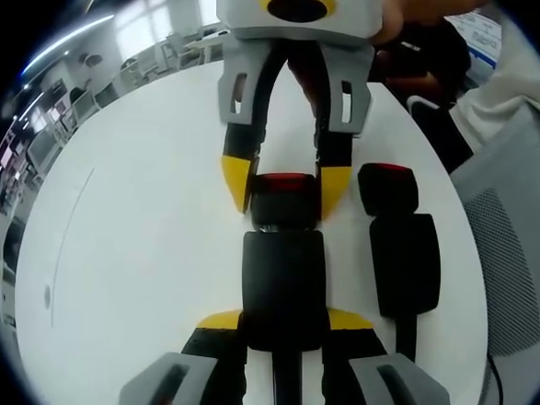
### What's the range from the camera to pixel (130,247)?
6.2in.

### How much distance lies between pixel (274,240) and pixel (173,301), point to point?
3.9in.

### Depth of pixel (274,240) from the viewer?
4.3in.

### Quick one: depth of pixel (280,152)?
8.0in.

